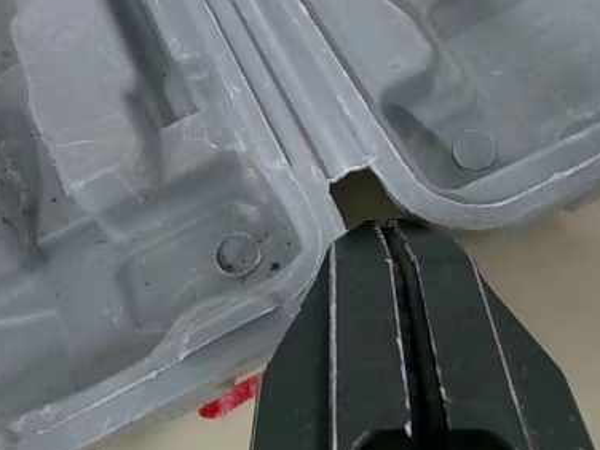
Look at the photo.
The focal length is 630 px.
(1) How far is the point at (217, 386) from where the picture was taken in cm? Tell me briefly.
Solution: Maybe 9.3 centimetres.
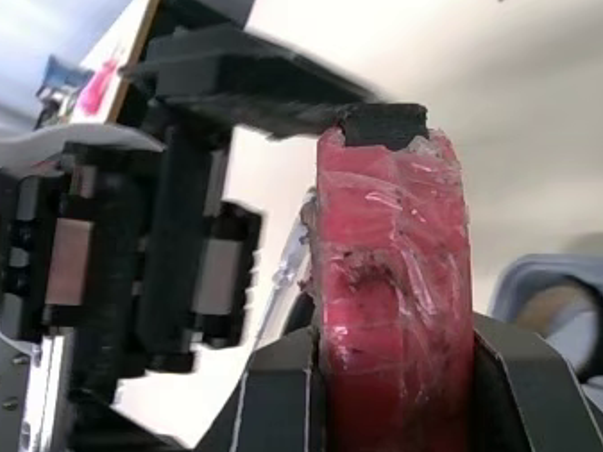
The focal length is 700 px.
(2) How far is the point at (181, 261) from where the picture was taken in cm? Tell me briefly.
Solution: Maybe 15.8 centimetres.
